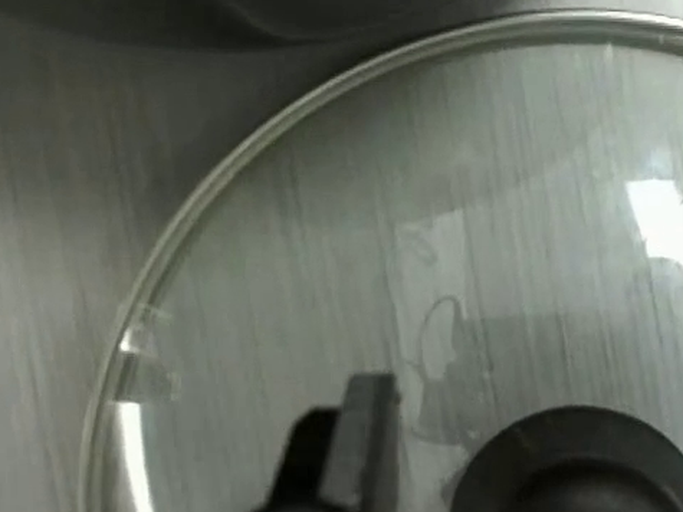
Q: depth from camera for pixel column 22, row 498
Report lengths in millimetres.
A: 294 mm
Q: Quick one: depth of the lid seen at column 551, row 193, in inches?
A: 10.6 in
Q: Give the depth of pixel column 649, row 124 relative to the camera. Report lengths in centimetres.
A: 26.3 cm
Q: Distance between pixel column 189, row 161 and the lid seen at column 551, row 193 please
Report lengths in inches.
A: 3.7 in
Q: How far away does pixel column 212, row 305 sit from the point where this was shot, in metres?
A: 0.285 m
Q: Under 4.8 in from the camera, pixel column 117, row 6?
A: No
